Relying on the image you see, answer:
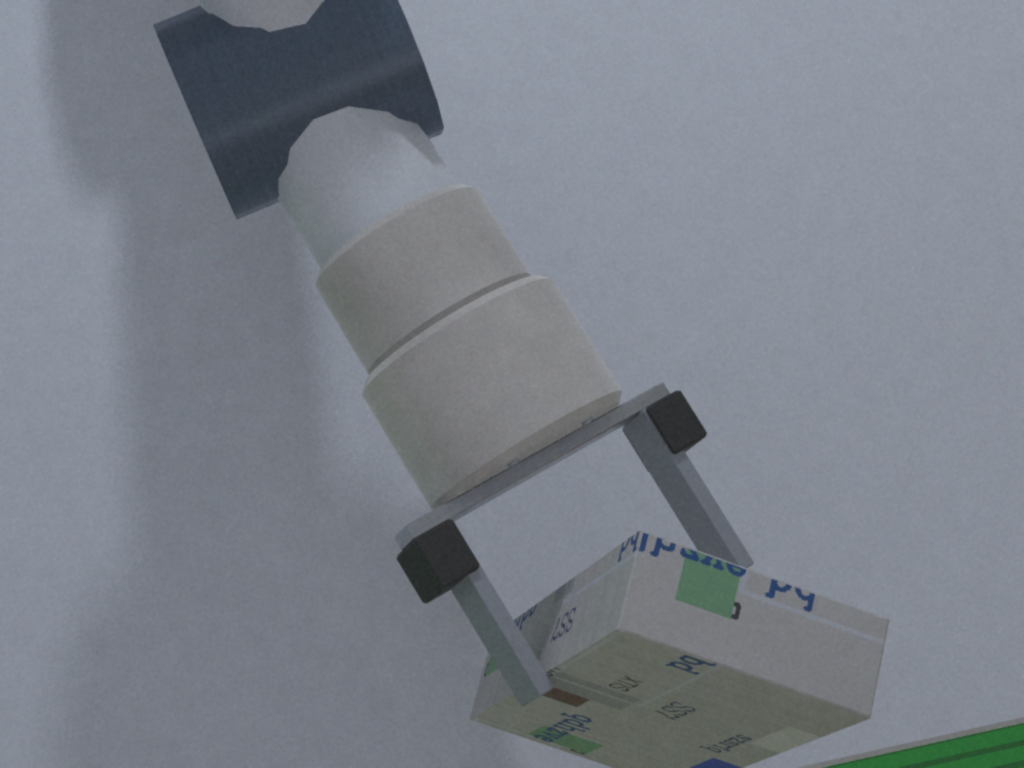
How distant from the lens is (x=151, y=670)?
93.0 cm

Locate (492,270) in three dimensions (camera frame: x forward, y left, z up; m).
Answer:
(0.786, 0.007, 0.041)

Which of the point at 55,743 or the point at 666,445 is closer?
the point at 666,445

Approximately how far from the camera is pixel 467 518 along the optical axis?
94.3 cm

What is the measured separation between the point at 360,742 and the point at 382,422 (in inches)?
7.39

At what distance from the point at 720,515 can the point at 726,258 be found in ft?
0.628

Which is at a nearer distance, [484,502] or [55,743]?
[484,502]

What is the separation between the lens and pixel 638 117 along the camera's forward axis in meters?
0.982

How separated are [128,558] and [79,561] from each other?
0.070ft

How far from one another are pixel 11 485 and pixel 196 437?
8.4cm

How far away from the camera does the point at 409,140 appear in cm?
80.1

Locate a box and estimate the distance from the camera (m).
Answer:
(687, 663), 0.716 m

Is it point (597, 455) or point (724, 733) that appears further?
point (597, 455)

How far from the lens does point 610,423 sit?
810 millimetres

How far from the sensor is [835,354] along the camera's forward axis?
95.7 cm

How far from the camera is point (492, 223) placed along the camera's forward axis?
80.2 centimetres

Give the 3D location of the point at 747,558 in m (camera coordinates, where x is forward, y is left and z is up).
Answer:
(0.807, -0.088, -0.065)

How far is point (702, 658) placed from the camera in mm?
708
